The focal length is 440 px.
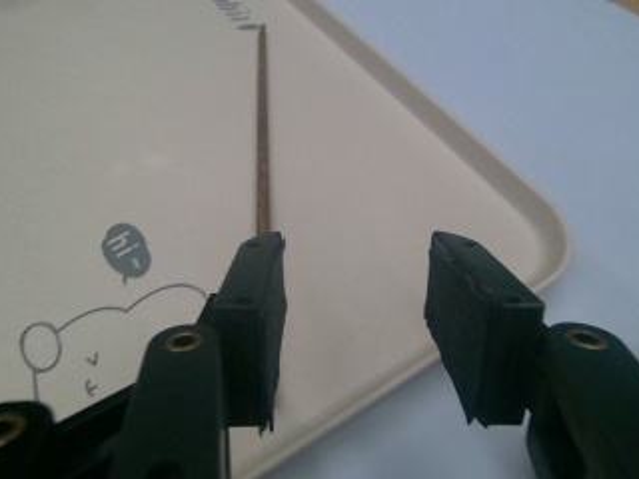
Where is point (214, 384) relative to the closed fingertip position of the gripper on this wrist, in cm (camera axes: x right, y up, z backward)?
(-2.3, -1.3, 5.3)

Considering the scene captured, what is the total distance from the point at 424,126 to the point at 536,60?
11.9 cm

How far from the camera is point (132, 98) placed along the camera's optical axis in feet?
0.840

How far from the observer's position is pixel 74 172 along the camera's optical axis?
22.0 cm

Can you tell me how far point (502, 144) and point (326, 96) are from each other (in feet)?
0.350

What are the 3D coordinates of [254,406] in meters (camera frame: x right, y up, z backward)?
(-0.011, -0.028, -0.074)

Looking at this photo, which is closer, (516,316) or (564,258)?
(516,316)

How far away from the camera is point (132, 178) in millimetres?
220

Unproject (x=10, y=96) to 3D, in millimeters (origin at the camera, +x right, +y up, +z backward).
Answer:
(-180, 83, -251)

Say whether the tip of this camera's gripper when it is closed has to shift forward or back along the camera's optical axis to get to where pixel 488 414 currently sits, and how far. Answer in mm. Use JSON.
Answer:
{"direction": "back", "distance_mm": 37}

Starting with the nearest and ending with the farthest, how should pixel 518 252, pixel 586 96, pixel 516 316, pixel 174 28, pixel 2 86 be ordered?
1. pixel 516 316
2. pixel 518 252
3. pixel 2 86
4. pixel 586 96
5. pixel 174 28

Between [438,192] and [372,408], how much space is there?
11.3 centimetres

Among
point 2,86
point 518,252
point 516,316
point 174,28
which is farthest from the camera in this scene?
point 174,28

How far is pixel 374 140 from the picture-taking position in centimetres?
24.2

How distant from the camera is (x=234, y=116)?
0.249m

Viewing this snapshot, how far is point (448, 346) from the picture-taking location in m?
0.088

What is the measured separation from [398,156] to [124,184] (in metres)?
0.143

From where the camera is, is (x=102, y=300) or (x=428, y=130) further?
(x=428, y=130)

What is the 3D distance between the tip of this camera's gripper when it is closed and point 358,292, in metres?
0.079

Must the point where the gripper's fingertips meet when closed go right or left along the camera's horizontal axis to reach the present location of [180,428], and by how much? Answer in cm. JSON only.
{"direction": "left", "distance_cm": 2.5}

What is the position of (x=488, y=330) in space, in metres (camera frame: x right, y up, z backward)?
(0.028, -0.015, -0.072)

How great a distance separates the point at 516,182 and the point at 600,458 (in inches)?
7.29

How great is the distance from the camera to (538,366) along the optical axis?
0.070 m

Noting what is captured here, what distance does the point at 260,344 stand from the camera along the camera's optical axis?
0.072 m

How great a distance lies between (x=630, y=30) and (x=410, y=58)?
180 millimetres

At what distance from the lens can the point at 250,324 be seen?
72 millimetres

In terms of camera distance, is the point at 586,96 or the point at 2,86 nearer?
the point at 2,86
